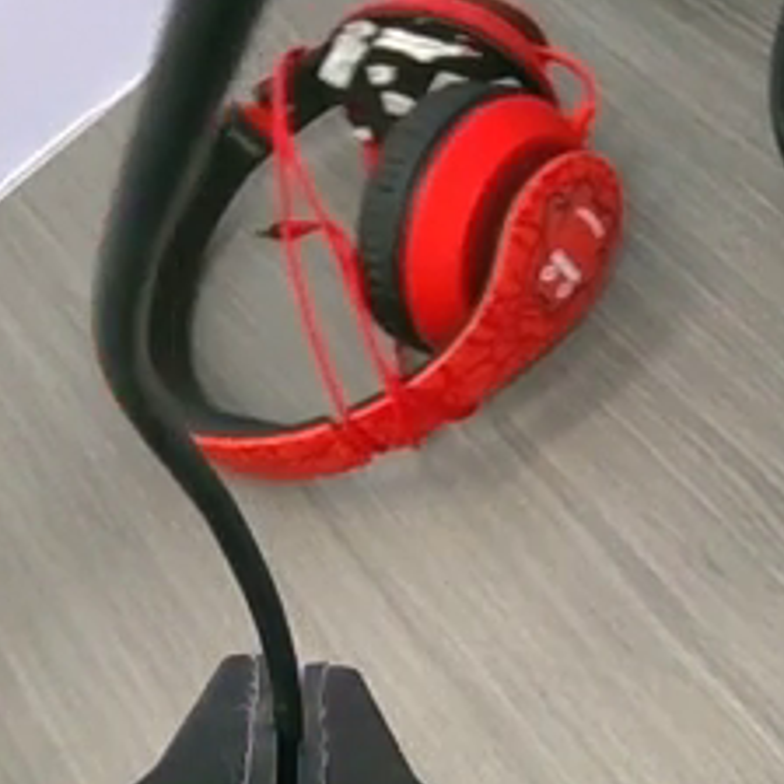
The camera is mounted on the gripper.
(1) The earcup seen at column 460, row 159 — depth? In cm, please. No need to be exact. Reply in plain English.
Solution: The estimated depth of the earcup seen at column 460, row 159 from the camera is 42 cm.
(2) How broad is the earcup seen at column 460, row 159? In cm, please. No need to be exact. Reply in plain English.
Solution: To fit around the earcup seen at column 460, row 159, the fingers should spread 4 cm.
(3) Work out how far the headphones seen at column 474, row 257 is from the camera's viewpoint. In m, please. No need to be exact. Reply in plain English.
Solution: In camera coordinates, the headphones seen at column 474, row 257 has a depth of 0.42 m.
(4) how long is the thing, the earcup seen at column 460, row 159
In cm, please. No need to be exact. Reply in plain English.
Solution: The maximum extent of the earcup seen at column 460, row 159 is roughly 8 cm.
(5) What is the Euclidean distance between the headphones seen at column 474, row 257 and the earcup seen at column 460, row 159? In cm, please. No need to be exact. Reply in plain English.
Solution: As the crow flies, the headphones seen at column 474, row 257 to the earcup seen at column 460, row 159 is 3 cm.
